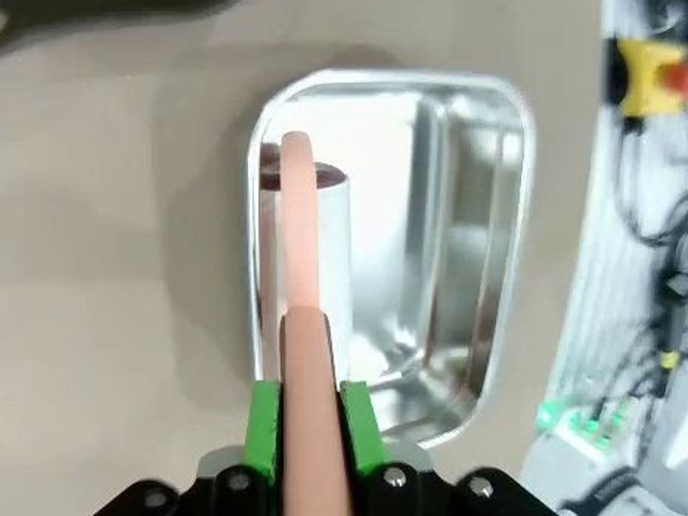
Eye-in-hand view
Operator: which is nearer, the small steel pan at [455, 248] or the spot at [307, 381]
Options: the spot at [307, 381] | the small steel pan at [455, 248]
Robot: the spot at [307, 381]
Operator: Distance between the spot at [259, 447] and the small steel pan at [455, 248] please
Options: 29 cm | 19 cm
Robot: 19 cm
Operator: How far away does the spot at [259, 447] sit from the point where this was shot?
Options: 18 cm | 45 cm | 11 cm | 29 cm
Robot: 11 cm
